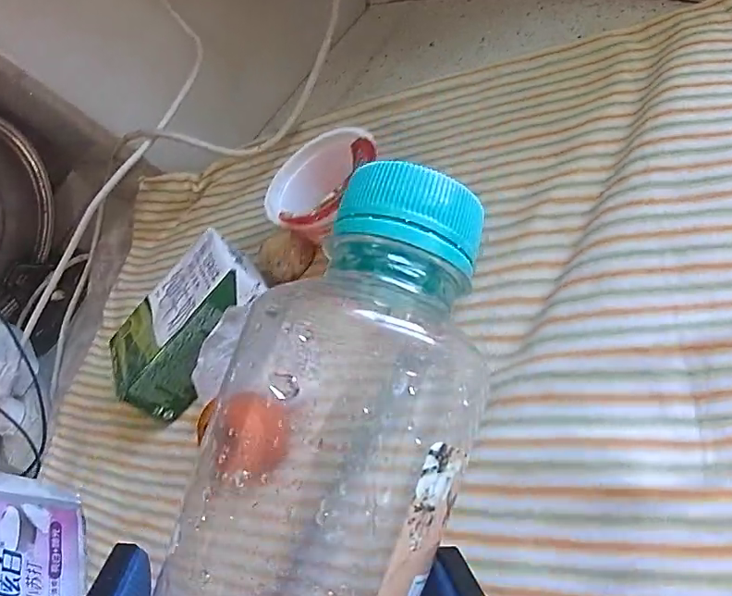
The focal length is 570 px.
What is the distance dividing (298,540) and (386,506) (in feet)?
0.053

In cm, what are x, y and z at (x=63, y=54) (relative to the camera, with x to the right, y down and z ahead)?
(-24.0, -21.8, 40.1)

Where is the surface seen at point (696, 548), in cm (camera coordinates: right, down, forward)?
(10.9, 7.2, 14.7)

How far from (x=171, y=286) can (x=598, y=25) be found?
1.131 feet

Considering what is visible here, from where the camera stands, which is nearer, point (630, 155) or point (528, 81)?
point (630, 155)

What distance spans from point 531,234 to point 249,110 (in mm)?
322

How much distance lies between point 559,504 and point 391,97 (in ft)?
0.980

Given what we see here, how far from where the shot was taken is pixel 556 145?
291mm

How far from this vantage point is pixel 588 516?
0.174m

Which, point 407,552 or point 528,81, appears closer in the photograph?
point 407,552

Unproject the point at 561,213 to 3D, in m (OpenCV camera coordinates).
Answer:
(0.096, -0.044, 0.266)

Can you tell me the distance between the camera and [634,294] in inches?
8.39

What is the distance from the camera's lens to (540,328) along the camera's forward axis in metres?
0.234

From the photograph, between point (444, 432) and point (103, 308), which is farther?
point (103, 308)

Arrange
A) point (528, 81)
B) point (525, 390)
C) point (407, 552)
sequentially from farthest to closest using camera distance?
point (528, 81), point (525, 390), point (407, 552)

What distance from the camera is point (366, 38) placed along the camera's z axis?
0.507 meters

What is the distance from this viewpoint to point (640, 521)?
16.2 cm

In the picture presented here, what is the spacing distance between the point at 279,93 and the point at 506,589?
46.3cm

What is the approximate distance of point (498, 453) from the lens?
207 mm

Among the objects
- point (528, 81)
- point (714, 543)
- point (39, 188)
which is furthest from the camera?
point (39, 188)

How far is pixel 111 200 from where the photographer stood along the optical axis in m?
0.510

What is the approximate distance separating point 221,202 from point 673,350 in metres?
0.362

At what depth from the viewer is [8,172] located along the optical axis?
59.3cm
